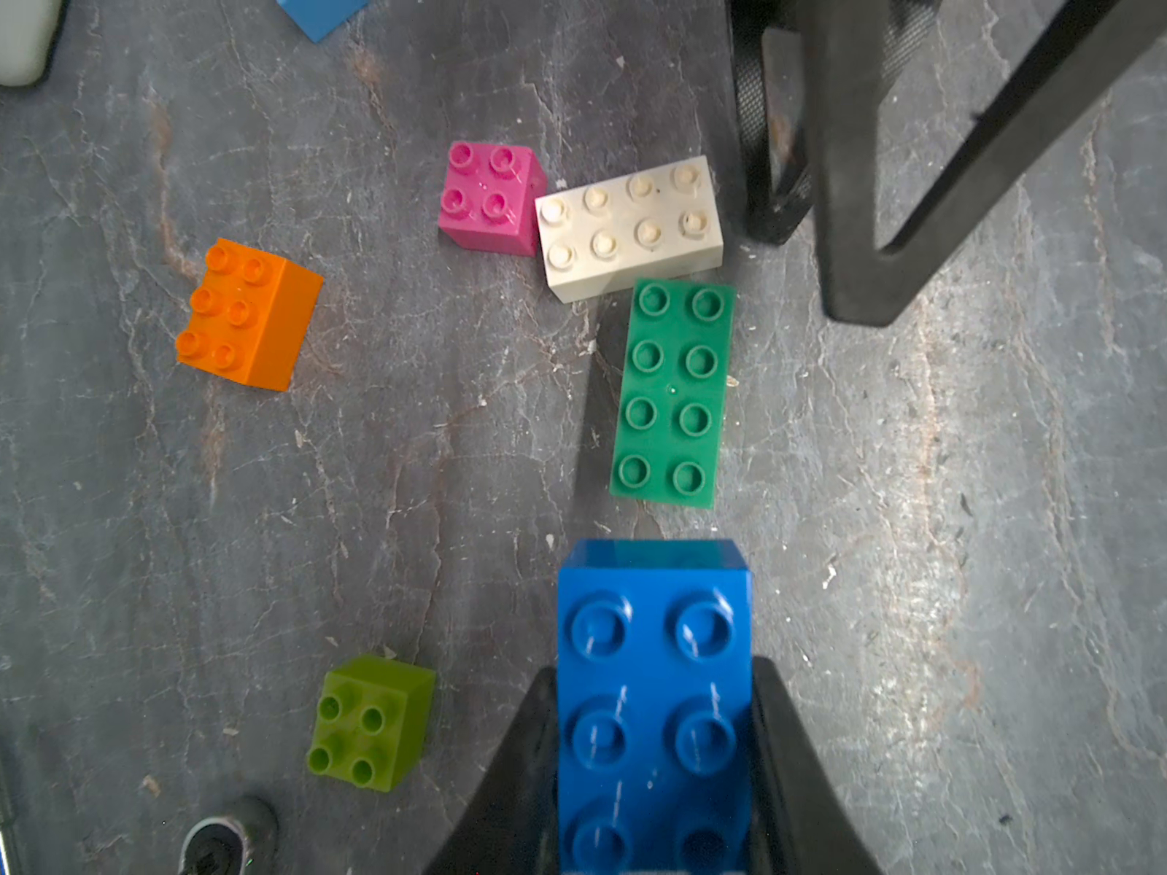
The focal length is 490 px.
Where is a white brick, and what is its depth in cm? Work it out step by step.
Pixel: (645, 214)
Edges: (542, 251), (715, 210)
Apparent size = sqrt((715 - 542)^2 + (251 - 210)^2) = 178 px
Physical size: about 6.4 cm
Depth = focal length * physical size / apparent size = 490 * 6.4 / 178 = 17.6 cm
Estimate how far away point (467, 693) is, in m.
0.186
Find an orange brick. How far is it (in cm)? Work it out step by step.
Pixel: (256, 296)
Edges: (227, 378), (268, 254)
Apparent size = sqrt((268 - 227)^2 + (378 - 254)^2) = 131 px
Physical size: about 4.7 cm
Depth = focal length * physical size / apparent size = 490 * 4.7 / 131 = 17.6 cm
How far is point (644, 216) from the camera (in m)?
0.180
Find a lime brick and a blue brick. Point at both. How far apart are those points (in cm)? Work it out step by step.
Lime brick: at (377, 694), depth: about 16.9 cm
Blue brick: at (654, 599), depth: about 7.7 cm
Gap across the image: about 11.3 cm
Depth gap = 16.9 - 7.7 = 9.2 cm
Straight-line distance = sqrt(gap across the image^2 + depth gap^2) = sqrt(11.3^2 + 9.2^2) = 14.6 cm
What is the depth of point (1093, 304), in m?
0.173
